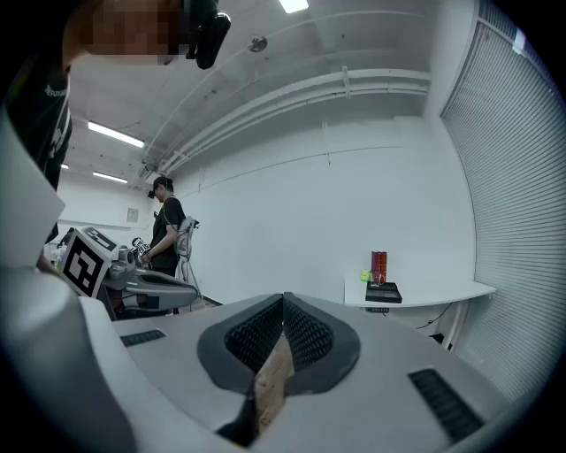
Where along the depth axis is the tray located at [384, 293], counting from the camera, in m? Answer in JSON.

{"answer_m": 0.70}

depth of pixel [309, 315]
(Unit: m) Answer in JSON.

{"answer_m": 0.08}

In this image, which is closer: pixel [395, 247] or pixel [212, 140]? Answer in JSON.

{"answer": "pixel [395, 247]"}

